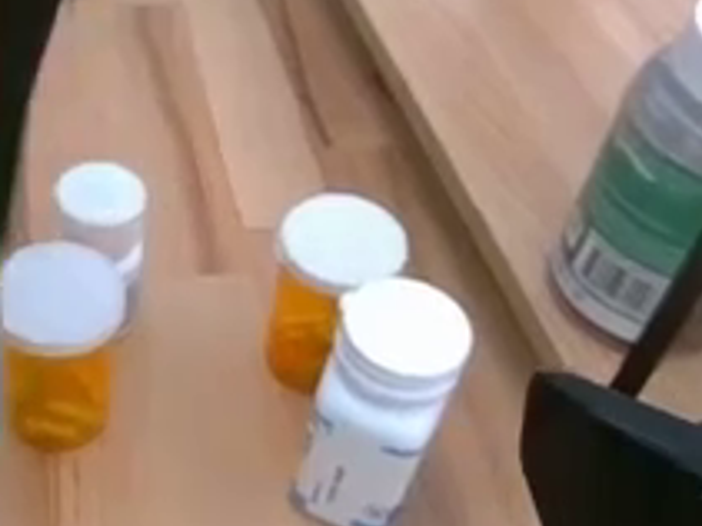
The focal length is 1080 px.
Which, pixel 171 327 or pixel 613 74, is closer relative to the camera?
pixel 171 327

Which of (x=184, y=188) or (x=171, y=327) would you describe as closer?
(x=171, y=327)

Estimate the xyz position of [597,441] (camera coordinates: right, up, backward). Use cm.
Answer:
(2.0, -1.5, -10.1)

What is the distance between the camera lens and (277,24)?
1.932 feet

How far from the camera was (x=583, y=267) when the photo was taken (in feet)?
1.314

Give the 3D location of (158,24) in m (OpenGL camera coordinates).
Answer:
(-0.103, 0.128, -0.572)

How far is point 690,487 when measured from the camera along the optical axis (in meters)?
0.090

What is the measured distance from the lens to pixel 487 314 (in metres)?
0.471

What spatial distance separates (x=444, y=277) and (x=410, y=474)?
0.420ft

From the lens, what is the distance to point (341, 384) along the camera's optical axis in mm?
348

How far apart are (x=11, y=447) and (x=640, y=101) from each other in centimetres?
24.1

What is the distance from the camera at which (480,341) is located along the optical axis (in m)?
0.460

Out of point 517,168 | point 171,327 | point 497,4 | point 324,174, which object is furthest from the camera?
point 497,4

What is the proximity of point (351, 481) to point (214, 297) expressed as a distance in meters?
0.114

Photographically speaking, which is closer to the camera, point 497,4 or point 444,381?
point 444,381

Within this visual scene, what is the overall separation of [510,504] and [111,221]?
174 mm

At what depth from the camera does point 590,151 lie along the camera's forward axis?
0.485 meters

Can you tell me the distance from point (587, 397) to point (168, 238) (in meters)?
0.375

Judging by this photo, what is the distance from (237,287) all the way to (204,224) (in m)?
0.038

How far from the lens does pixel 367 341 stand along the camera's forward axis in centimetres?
33.8

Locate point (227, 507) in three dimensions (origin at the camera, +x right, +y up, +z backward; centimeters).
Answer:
(-4.4, -8.6, -38.3)

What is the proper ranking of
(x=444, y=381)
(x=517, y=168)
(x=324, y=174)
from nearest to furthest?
(x=444, y=381)
(x=517, y=168)
(x=324, y=174)

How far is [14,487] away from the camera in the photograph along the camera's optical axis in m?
0.369
